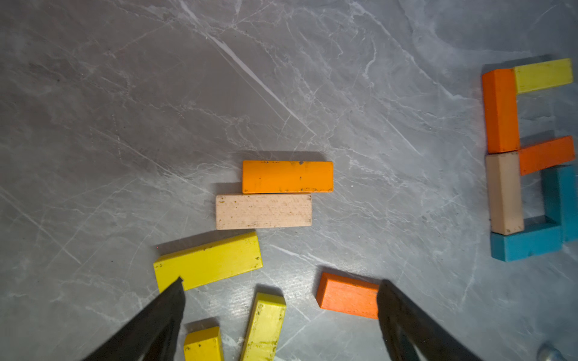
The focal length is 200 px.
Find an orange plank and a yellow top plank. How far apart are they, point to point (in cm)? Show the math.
Orange plank: at (268, 176), depth ≈ 18.6 cm
Yellow top plank: at (219, 260), depth ≈ 18.1 cm
Gap in the image plane ≈ 8.2 cm
Depth gap = 18.6 − 18.1 = 0.5 cm
Distance = √(gap in the image plane² + depth gap²) = √(8.2² + 0.5²) = 8.2 cm
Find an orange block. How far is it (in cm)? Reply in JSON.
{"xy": [346, 295], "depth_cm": 20.1}
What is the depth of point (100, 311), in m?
0.176
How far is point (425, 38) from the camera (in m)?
0.228
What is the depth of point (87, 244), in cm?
17.3
